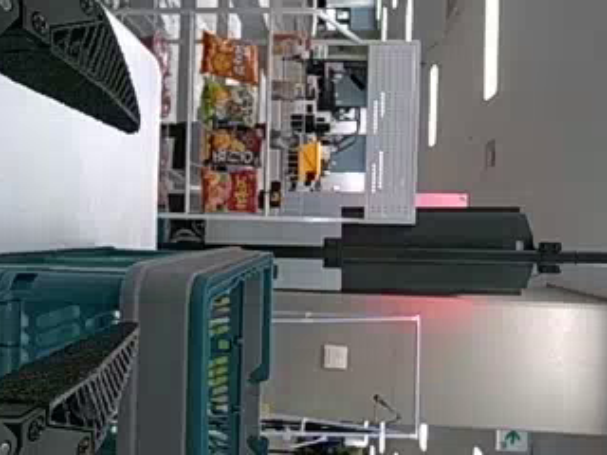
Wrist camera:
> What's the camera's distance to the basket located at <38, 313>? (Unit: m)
0.3
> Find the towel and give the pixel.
Not in the image
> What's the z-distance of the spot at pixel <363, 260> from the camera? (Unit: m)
1.5
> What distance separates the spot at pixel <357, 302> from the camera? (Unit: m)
2.3
